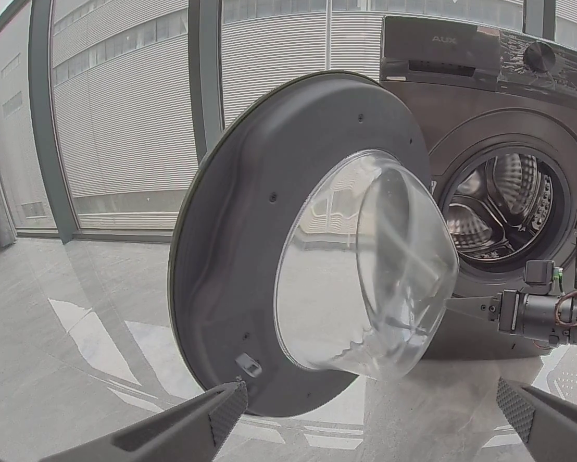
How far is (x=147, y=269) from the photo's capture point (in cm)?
138.3

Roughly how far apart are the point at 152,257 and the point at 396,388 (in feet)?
4.554

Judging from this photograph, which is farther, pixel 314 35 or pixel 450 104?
pixel 314 35

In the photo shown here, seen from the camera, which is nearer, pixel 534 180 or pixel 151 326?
pixel 534 180

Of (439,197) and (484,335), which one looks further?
(484,335)

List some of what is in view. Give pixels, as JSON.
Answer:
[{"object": "door", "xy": [285, 244]}]

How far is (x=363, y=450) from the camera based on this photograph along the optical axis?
0.476 meters

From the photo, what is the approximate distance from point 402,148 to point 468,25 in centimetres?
29.0

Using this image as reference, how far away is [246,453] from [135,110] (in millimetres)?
1647

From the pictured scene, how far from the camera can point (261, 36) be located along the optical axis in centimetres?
112.2

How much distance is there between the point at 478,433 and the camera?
423mm

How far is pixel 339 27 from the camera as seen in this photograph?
0.996 metres

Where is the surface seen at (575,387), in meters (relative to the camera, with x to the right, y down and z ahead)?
(0.782, 0.454, 0.405)

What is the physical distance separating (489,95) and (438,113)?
0.103 m

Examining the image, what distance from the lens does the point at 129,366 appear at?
794mm

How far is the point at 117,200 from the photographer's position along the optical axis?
67.96 inches

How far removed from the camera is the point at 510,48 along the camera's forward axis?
31.7 centimetres

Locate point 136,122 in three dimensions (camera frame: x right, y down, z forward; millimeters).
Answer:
(-874, -598, 1449)
